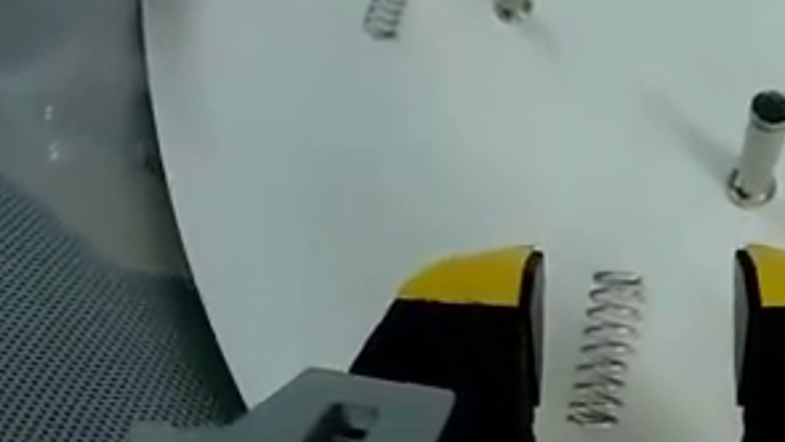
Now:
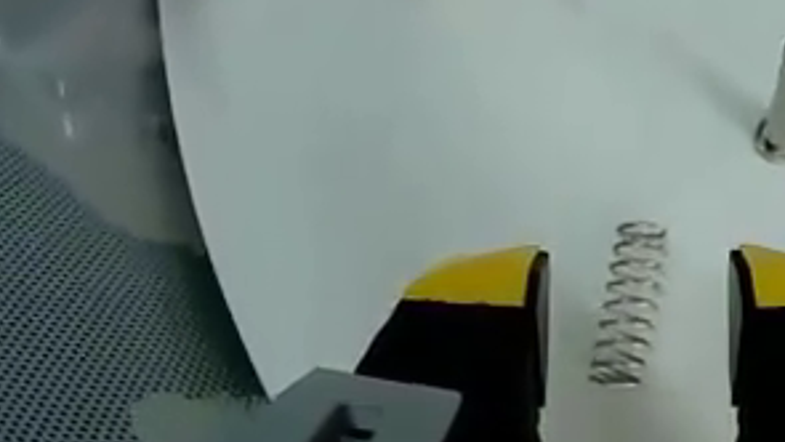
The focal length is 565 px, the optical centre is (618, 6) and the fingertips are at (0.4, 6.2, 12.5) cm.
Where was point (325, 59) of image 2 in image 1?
[308, 103]
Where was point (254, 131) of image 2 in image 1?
[239, 169]
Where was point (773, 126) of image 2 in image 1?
[744, 176]
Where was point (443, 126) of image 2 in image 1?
[423, 171]
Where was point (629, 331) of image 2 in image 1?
[608, 373]
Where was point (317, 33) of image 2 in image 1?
[300, 77]
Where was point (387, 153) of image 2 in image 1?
[369, 195]
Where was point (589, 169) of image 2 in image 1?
[567, 211]
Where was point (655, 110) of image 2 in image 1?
[631, 158]
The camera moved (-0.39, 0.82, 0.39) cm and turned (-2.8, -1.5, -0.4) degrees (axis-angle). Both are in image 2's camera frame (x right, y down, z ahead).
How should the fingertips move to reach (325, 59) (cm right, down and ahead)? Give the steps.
In image 1: (308, 103)
Lens distortion: too large to triangulate
Depth by eye ≈ 22.6 cm
Right of the camera ≈ -13.0 cm
Down from the camera ≈ 2.4 cm
Offset = (right, down, depth) − fingertips = (-13.0, 2.4, 22.6) − (0.4, 6.2, 12.5) = (-13.4, -3.8, 10.1) cm
Would closing now pinch that exact spot? no
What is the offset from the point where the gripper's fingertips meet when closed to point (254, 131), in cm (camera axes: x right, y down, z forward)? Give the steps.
In image 1: (239, 169)
Lens distortion: too large to triangulate
Depth by eye ≈ 20.6 cm
Right of the camera ≈ -16.0 cm
Down from the camera ≈ 5.5 cm
Offset = (right, down, depth) − fingertips = (-16.0, 5.5, 20.6) − (0.4, 6.2, 12.5) = (-16.4, -0.7, 8.1) cm
Would closing now pinch that exact spot? no
